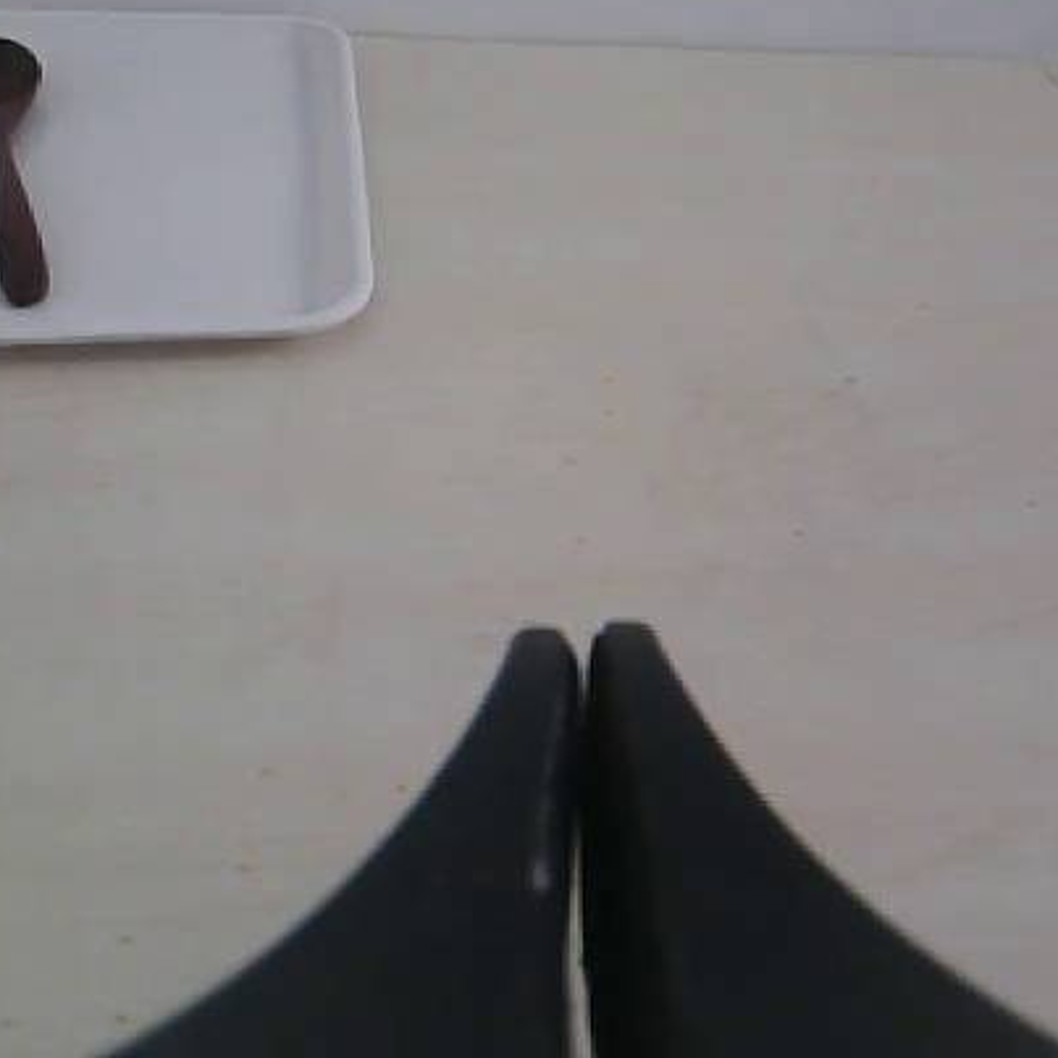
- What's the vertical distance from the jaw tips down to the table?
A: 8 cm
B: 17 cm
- B
